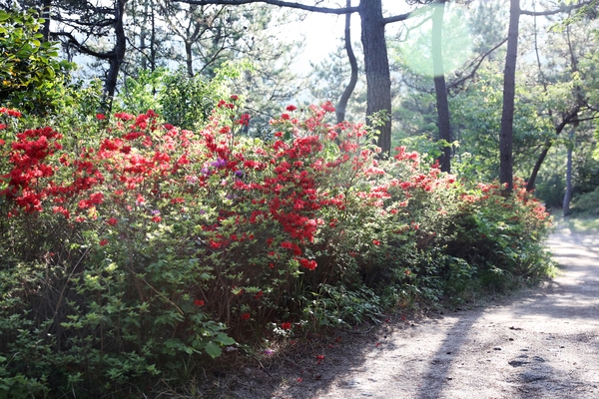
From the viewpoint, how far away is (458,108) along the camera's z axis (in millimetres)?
25031

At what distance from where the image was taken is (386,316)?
5867 mm

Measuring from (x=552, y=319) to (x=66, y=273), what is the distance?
207 inches

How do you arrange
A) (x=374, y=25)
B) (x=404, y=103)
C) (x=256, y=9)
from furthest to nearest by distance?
(x=404, y=103) → (x=256, y=9) → (x=374, y=25)

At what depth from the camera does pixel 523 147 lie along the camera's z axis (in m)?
22.3

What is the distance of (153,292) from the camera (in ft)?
11.4

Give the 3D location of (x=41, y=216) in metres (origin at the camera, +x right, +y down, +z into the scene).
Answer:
(-1.73, 0.12, 3.70)

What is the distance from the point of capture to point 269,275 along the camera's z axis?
15.1 feet

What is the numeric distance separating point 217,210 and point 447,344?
243 centimetres

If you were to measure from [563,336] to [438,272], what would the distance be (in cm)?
280

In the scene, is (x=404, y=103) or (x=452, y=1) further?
(x=404, y=103)

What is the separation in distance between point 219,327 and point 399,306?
315 cm

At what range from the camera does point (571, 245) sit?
18547mm

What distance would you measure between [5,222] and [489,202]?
8.97 m

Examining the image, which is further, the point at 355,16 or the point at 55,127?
the point at 355,16

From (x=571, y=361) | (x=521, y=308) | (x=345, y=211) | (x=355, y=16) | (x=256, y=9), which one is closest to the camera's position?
(x=571, y=361)

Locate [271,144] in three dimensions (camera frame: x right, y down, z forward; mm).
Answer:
(-269, -525, 5238)

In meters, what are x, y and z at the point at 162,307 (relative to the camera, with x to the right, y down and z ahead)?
(-0.87, 0.69, 3.52)

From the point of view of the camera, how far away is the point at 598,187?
31.3m

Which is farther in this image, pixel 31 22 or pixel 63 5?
pixel 63 5

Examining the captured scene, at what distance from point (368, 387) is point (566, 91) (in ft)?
63.5

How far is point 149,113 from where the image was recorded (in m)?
4.50

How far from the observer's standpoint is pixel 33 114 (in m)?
5.58
